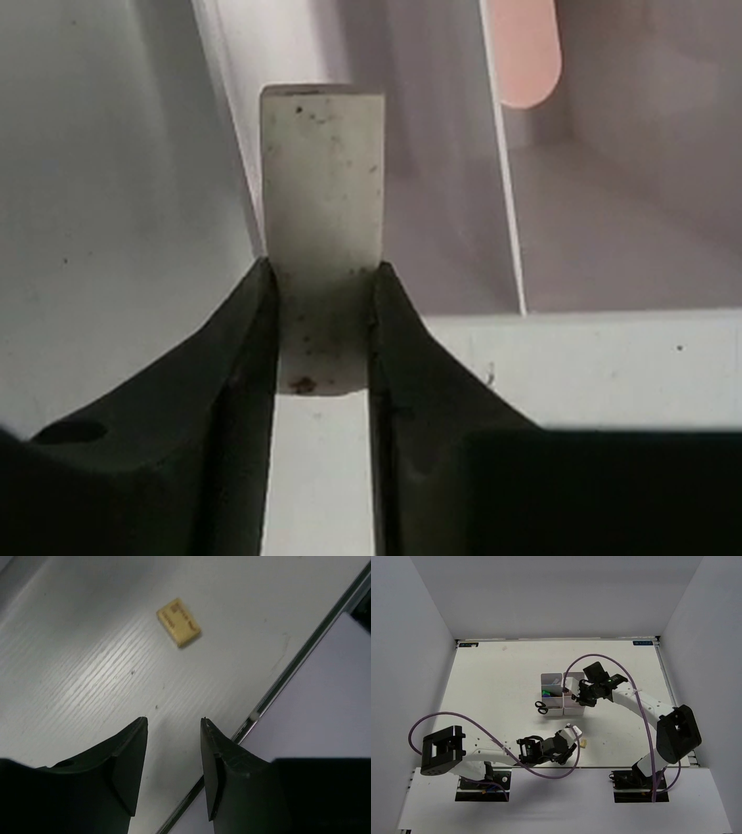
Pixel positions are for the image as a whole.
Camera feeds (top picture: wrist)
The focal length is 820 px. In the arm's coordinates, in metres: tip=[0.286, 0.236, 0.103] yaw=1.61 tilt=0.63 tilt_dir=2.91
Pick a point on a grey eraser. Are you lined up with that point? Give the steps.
Grey eraser: at (319, 189)
Going straight down, the gripper lands at: (326, 279)
Offset right in the picture ≈ -0.002 m
Offset up in the picture ≈ 0.019 m
Picture right, in the arm's axes = (cos(yaw), sin(yaw)) = (cos(1.61), sin(1.61)) = (-0.039, 0.999)
Picture up, in the arm's axes = (-sin(yaw), cos(yaw)) = (-0.999, -0.039)
Move = offset right × picture right + offset up × picture up = -0.002 × (-0.039, 0.999) + 0.019 × (-0.999, -0.039) = (-0.019, -0.003) m
New position = tip + move = (0.286, 0.236) + (-0.019, -0.003) = (0.267, 0.233) m
Distance to move = √((-0.019)² + (-0.003)²) = 0.019 m
Lined up (within 0.02 m)? 0.019 < 0.02, so yes
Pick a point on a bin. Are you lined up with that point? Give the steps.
Bin: at (673, 158)
Going straight down, the gripper lands at: (326, 279)
Offset right in the picture ≈ 0.084 m
Offset up in the picture ≈ 0.013 m
Picture right, in the arm's axes = (cos(yaw), sin(yaw)) = (cos(1.61), sin(1.61)) = (-0.039, 0.999)
Picture up, in the arm's axes = (-sin(yaw), cos(yaw)) = (-0.999, -0.039)
Move = offset right × picture right + offset up × picture up = 0.084 × (-0.039, 0.999) + 0.013 × (-0.999, -0.039) = (-0.016, 0.083) m
New position = tip + move = (0.286, 0.236) + (-0.016, 0.083) = (0.270, 0.319) m
Distance to move = √((-0.016)² + 0.083²) = 0.085 m
Lined up (within 0.02 m)? 0.085 ≥ 0.02, so no
